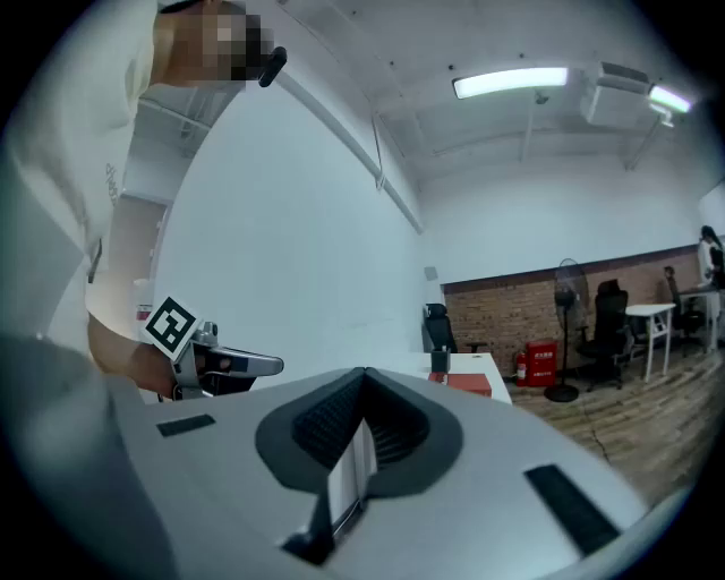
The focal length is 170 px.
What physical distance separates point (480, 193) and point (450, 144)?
0.786 metres

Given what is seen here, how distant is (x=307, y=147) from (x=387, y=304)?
3.113 ft

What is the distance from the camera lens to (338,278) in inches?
27.60

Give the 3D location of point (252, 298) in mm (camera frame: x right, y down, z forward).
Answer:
(-289, 23, 400)

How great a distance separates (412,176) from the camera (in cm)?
224.9

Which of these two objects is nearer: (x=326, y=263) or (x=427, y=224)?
(x=326, y=263)

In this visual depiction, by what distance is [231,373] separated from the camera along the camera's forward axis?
17.6 centimetres

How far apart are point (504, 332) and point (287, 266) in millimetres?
2444

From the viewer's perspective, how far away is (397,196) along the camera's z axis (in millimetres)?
1465

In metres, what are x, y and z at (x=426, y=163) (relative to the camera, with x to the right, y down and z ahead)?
(0.900, -1.794, 2.035)

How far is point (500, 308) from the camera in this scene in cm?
182.1

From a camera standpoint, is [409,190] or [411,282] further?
[409,190]

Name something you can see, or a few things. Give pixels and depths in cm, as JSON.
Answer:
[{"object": "pen holder", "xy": [438, 361], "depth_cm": 77.9}]

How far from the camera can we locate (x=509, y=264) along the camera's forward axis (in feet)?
5.607

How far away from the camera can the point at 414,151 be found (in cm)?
192.5

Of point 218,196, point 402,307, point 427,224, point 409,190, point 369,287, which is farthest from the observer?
point 427,224

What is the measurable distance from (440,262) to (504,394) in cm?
196.8

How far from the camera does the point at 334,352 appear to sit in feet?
2.026
